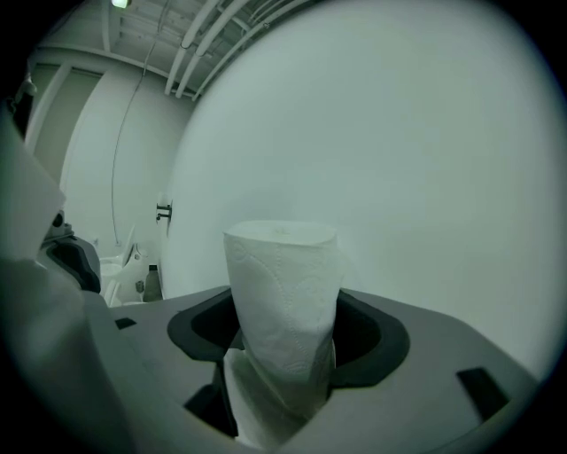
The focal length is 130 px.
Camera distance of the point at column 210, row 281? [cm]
28.1 centimetres.

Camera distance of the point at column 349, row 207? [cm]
12.6 centimetres.

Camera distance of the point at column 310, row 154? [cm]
15.8 centimetres.

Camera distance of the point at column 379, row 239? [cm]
10.6 centimetres.

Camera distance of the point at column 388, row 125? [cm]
10.3 centimetres.

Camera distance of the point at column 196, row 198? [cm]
40.6 centimetres.

